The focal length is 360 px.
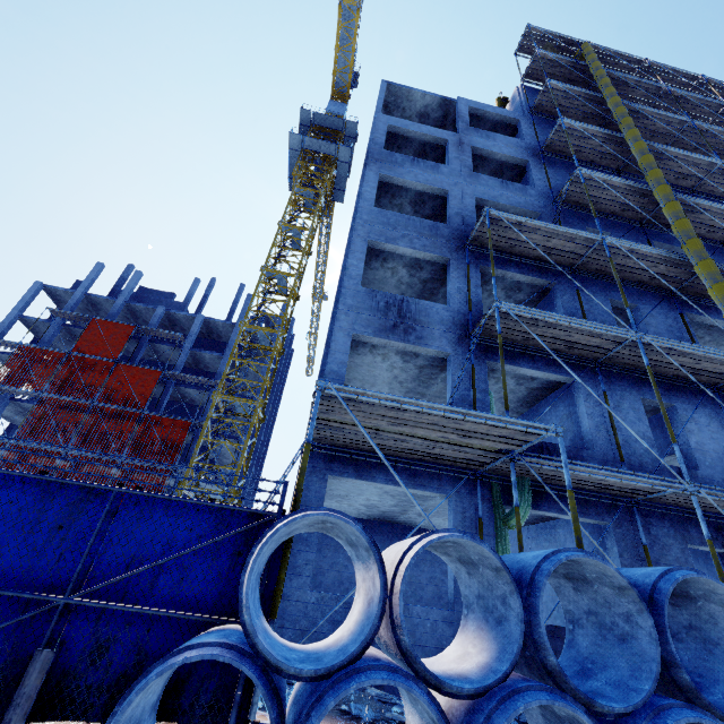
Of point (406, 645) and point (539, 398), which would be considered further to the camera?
point (539, 398)

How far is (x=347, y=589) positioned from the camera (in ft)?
45.7

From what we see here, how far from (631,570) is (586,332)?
7.36 metres

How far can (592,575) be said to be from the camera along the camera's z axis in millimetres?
3729

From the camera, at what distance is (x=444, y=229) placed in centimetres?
1338

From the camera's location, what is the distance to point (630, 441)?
10031 mm

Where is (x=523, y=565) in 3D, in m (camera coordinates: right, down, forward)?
(1.63, 2.05, 3.65)

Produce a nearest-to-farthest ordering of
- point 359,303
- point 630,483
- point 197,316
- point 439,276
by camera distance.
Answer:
point 630,483 < point 359,303 < point 439,276 < point 197,316

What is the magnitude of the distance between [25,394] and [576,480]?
128 ft

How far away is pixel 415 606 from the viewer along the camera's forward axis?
714cm

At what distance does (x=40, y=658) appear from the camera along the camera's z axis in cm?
308

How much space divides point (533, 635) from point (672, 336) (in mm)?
13644

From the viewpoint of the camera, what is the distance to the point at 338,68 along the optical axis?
3806cm

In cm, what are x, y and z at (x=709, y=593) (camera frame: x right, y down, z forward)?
(364, 242, 378)

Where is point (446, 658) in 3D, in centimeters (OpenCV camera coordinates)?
(86, 303, 369)

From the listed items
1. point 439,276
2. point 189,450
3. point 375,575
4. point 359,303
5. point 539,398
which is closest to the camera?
point 375,575

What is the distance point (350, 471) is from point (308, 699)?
18.2 feet

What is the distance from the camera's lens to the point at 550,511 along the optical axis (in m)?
8.60

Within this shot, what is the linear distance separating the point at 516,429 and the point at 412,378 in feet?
21.8

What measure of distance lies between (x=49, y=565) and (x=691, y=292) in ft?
61.6

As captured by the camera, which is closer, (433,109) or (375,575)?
(375,575)

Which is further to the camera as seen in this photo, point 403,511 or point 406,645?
point 403,511

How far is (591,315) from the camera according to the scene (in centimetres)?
1240
